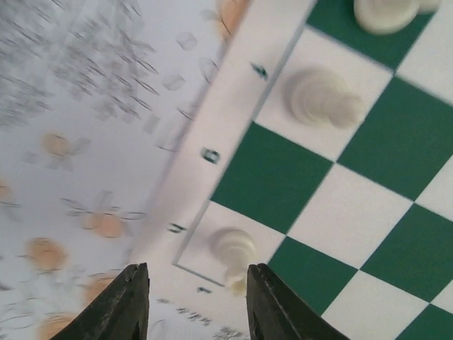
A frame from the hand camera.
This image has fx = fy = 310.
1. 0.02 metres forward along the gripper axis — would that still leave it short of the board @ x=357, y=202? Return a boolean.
True
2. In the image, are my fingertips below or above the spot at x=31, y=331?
Above
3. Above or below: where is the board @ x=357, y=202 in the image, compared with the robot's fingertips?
Above
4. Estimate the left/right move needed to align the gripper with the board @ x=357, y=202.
6.6 centimetres to the right
